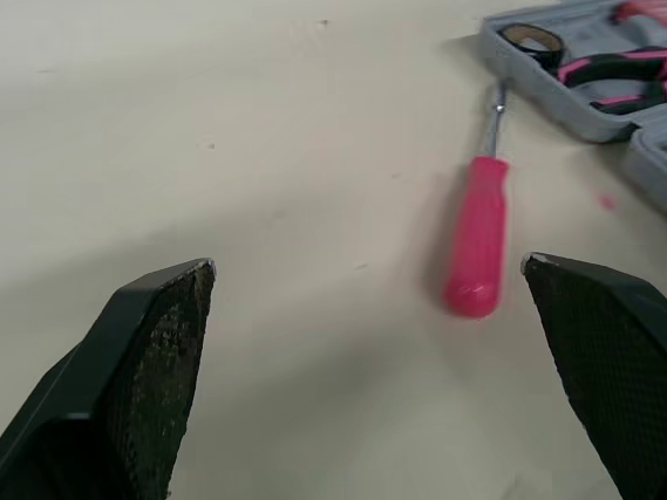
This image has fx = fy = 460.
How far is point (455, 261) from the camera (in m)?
0.175
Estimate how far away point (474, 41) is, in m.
0.309
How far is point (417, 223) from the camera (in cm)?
19.7
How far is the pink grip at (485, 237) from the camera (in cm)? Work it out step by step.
True size ~ 1.9 cm
Edges: (455, 232), (503, 241)
Size in pixels = sqrt((503 - 455)**2 + (241 - 232)**2) = 49 px
Depth = focal length * true size / size in pixels = 460 * 1.9 / 49 = 17.8 cm
